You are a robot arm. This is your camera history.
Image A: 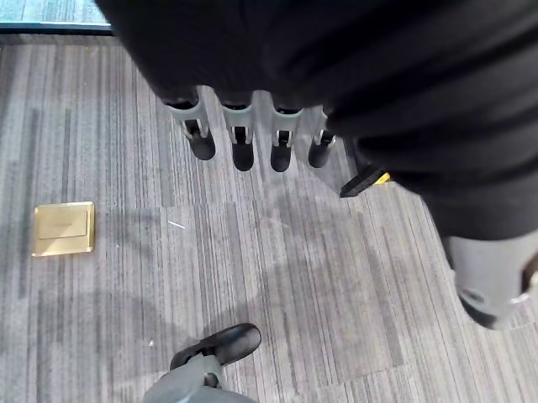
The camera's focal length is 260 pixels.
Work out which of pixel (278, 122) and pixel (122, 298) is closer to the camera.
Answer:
Pixel (278, 122).
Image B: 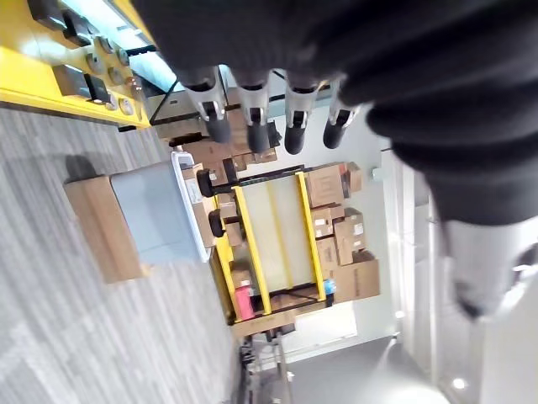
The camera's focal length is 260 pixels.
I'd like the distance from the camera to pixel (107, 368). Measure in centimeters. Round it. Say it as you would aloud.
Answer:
One hundred two centimetres.
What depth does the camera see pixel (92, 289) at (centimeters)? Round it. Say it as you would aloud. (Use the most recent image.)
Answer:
One hundred four centimetres.
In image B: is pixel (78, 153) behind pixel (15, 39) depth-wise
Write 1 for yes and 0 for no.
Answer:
1
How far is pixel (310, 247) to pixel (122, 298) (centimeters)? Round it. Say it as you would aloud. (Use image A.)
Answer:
Forty-five centimetres.
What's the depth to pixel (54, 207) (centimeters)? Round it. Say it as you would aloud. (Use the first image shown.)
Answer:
Fifty-seven centimetres.
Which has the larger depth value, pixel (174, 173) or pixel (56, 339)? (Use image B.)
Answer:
Pixel (174, 173).
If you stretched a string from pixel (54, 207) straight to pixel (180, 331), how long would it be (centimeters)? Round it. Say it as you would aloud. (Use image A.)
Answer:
Thirty-nine centimetres.
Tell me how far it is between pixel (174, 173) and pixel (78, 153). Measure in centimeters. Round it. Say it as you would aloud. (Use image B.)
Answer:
Forty-five centimetres.
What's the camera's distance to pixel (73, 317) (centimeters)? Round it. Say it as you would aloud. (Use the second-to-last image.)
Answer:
Fifty-four centimetres.
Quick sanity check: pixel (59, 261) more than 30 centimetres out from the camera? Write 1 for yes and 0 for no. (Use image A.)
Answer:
1
